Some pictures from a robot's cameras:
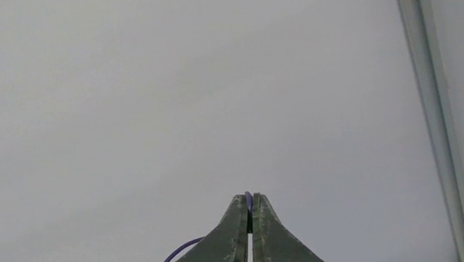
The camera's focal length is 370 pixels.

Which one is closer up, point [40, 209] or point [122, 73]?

Point [122, 73]

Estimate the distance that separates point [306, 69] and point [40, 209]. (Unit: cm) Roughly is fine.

53 cm

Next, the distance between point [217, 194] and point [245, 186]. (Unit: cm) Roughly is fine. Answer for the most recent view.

5 cm

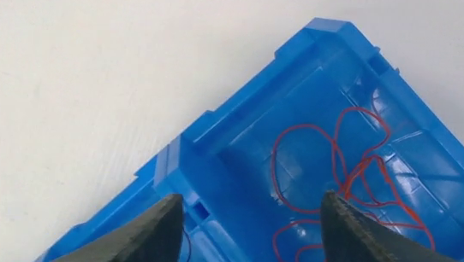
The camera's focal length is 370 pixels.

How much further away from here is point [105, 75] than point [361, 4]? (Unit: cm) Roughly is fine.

6 cm

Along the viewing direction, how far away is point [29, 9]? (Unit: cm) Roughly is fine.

42 cm

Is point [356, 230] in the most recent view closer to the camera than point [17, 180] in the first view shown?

Yes

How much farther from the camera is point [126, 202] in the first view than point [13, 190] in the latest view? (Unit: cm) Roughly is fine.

24 cm

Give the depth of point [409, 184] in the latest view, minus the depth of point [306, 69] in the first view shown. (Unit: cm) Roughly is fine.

-19 cm

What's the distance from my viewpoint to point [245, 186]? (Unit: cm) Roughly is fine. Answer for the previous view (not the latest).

61 cm

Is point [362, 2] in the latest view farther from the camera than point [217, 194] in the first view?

No

